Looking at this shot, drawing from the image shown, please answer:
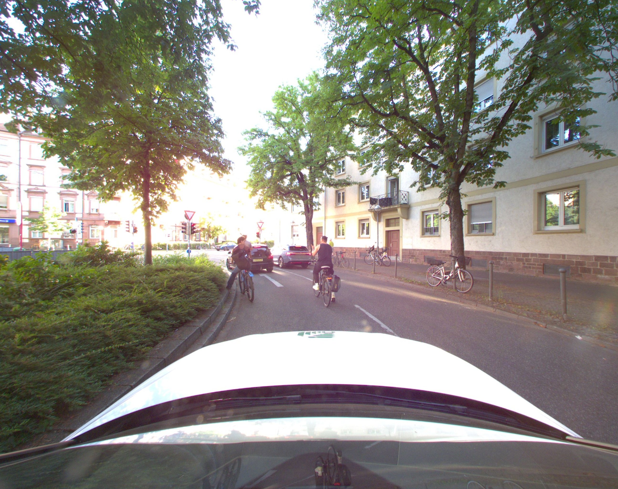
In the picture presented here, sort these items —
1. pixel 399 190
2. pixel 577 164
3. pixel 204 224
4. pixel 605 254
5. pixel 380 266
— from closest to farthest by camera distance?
pixel 605 254 → pixel 577 164 → pixel 380 266 → pixel 399 190 → pixel 204 224

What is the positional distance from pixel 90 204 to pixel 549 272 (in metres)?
49.9

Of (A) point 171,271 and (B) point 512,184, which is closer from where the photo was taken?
(A) point 171,271

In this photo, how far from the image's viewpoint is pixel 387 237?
17.9 m

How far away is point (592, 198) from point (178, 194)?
15.6 meters

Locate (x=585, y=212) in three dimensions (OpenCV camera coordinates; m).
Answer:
(9.35, -1.04, 7.95)

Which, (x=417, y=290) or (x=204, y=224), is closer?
(x=417, y=290)

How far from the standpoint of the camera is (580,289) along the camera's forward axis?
22.7 ft

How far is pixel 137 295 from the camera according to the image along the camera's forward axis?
355 centimetres

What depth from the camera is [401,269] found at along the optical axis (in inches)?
485

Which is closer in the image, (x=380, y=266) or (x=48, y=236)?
(x=380, y=266)

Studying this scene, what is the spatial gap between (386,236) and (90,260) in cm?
1656

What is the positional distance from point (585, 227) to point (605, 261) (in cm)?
122

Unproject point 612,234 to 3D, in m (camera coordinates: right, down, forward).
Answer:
(9.48, -0.28, 7.32)

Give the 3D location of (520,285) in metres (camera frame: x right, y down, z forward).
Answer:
(6.95, 1.39, 7.76)

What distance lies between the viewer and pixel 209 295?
489 cm

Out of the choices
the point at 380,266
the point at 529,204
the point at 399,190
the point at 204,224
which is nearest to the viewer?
the point at 529,204

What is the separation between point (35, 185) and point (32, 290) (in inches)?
1836

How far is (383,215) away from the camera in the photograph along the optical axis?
1800cm

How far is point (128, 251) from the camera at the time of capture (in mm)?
9223

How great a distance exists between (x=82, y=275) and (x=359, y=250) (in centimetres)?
1775

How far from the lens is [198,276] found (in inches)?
205

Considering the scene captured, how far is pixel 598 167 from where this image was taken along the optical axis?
7.62 m
